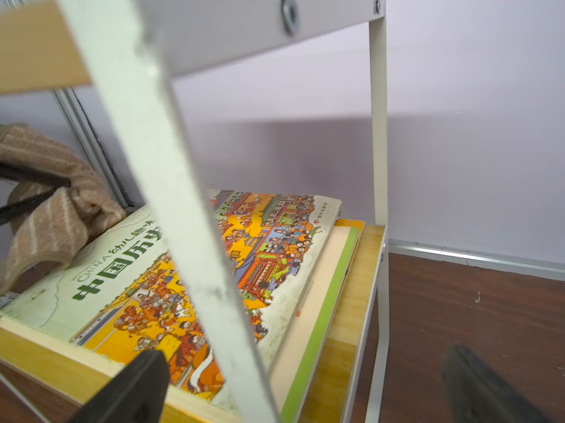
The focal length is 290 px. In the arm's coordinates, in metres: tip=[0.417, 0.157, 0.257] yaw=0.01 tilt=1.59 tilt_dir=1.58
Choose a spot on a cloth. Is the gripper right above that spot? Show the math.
Cloth: at (51, 218)
Going straight down, the gripper lands at: (288, 352)
Error right in the image: about -0.224 m
Error up in the image: about 0.159 m
Image right, in the arm's axes = (cos(yaw), sin(yaw)) = (cos(0.01), sin(0.01)) = (1.000, 0.010)
Image up, in the arm's axes = (-sin(yaw), cos(yaw)) = (-0.010, 1.000)
Move = error right * image right + error up * image up = -0.224 * (1.000, 0.010) + 0.159 * (-0.010, 1.000) = (-0.226, 0.157) m
Target = tip + move = (0.417, 0.157) + (-0.226, 0.157) = (0.191, 0.314) m
Length of the move = sqrt((-0.226)^2 + 0.157^2) = 0.275 m
Lined up (within 0.02 m)? 0.275 >= 0.02, so no
